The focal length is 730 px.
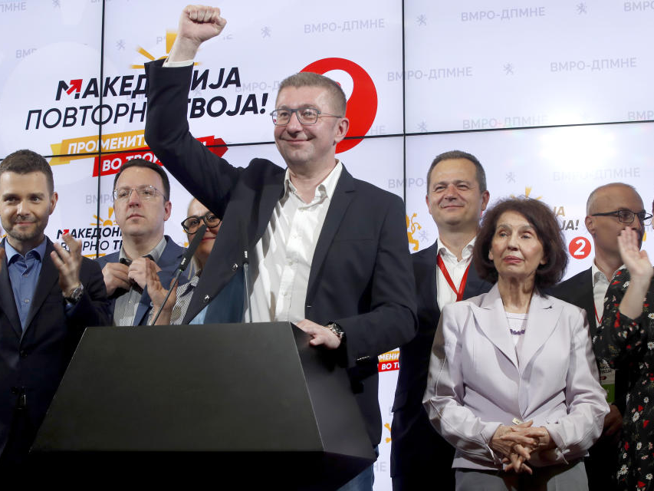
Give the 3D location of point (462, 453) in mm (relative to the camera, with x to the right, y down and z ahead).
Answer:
(423, 648, 2276)

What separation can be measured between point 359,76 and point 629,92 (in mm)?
1630

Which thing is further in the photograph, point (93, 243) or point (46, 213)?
point (93, 243)

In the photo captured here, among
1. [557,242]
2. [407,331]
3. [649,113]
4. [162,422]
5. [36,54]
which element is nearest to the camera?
[162,422]

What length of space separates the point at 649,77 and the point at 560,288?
2.03 metres

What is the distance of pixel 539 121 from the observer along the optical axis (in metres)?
4.43

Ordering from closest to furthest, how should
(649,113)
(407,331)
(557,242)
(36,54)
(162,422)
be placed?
(162,422), (407,331), (557,242), (649,113), (36,54)

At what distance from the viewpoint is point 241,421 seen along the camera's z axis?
1246mm

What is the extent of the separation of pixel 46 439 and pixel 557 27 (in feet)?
13.3

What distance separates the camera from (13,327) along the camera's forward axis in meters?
2.60

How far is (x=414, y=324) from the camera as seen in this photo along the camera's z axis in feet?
6.52

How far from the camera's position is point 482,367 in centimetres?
231

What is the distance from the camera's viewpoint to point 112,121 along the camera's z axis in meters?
5.04

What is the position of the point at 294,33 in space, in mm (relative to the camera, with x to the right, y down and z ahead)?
(-218, -1401, 4852)

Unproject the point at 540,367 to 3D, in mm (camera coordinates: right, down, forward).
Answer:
(670, 383, 2287)

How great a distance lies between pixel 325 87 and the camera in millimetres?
2149

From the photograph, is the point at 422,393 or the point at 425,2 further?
the point at 425,2

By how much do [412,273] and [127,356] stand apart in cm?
93

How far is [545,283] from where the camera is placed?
8.39 ft

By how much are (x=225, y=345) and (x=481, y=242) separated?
5.06ft

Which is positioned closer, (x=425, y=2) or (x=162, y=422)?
(x=162, y=422)

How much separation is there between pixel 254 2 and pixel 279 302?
349 cm

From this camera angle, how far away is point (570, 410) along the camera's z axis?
2.29 metres
